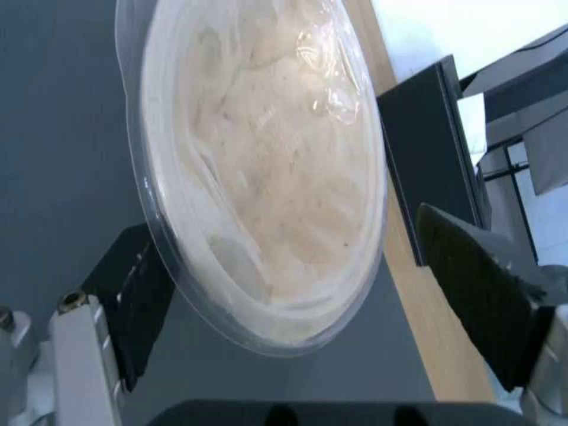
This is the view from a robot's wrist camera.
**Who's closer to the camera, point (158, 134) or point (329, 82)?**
point (158, 134)

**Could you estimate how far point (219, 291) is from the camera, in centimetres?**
10.4

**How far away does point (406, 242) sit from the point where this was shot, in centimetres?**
40.4

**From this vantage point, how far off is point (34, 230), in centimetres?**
11.7

